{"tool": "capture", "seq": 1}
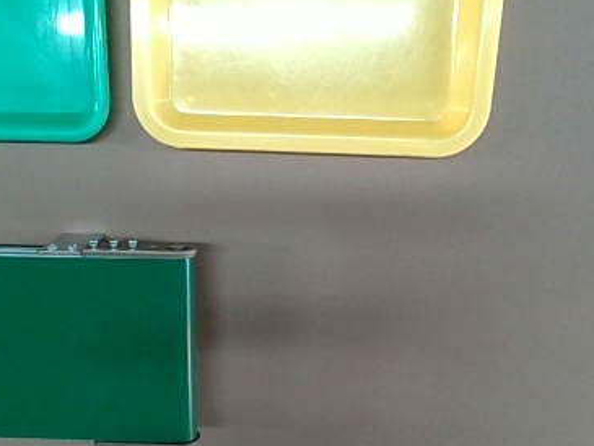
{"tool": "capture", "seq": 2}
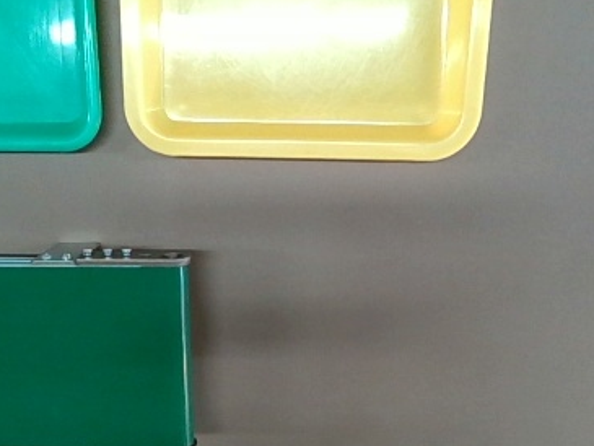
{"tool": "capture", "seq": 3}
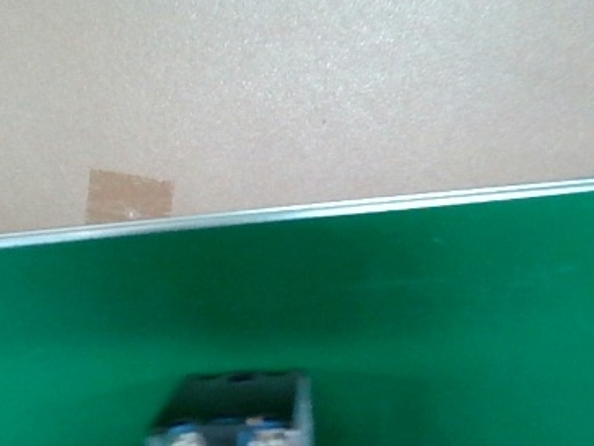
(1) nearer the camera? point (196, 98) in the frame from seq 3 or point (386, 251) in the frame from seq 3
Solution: Point (386, 251) in the frame from seq 3 is closer to the camera.
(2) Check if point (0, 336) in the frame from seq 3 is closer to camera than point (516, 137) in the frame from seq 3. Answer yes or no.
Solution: Yes
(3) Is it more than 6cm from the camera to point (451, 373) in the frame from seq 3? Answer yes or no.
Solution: Yes
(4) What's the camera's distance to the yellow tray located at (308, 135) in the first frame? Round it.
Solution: Estimated at 48cm.
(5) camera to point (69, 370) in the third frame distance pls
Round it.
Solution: Its depth is about 15cm.
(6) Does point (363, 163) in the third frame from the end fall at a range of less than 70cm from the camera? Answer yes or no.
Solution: Yes
